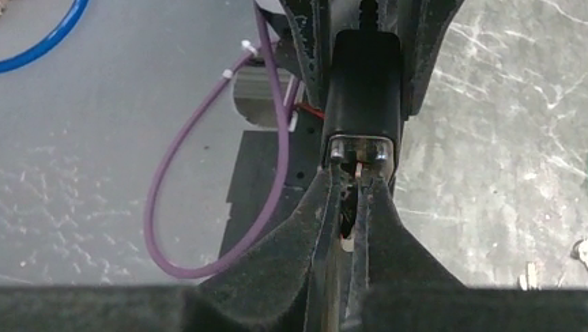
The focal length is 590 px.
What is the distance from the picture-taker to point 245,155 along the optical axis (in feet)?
1.667

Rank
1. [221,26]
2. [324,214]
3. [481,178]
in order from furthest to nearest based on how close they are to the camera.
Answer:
1. [221,26]
2. [481,178]
3. [324,214]

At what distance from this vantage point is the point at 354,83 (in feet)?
0.470

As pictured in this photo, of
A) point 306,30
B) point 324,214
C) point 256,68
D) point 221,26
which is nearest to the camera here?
point 324,214

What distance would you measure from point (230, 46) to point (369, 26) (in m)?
0.422

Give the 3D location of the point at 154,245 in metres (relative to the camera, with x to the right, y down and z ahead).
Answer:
(-0.108, 0.061, 0.492)

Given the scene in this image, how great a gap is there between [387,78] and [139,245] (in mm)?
396

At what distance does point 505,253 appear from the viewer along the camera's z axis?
421mm

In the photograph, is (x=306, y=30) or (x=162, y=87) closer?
(x=306, y=30)

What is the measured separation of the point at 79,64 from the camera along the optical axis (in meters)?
0.603

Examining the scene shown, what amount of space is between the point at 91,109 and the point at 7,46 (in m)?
0.140

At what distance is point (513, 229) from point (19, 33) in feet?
1.725

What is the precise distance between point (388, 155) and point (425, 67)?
24 mm

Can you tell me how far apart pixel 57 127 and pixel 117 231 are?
0.434ft

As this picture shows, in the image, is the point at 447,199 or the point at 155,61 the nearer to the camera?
the point at 447,199

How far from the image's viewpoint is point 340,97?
14.2 cm

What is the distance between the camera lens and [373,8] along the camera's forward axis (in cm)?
15.1

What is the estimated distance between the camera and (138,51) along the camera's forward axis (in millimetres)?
589

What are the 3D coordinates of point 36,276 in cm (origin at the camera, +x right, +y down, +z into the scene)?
(-20.6, 8.8, 51.9)

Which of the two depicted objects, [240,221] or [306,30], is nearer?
[306,30]

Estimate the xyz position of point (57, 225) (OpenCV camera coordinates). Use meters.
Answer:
(-0.196, 0.048, 0.534)

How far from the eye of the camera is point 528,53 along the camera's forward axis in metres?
0.478

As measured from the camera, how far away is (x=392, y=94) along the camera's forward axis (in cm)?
14.3
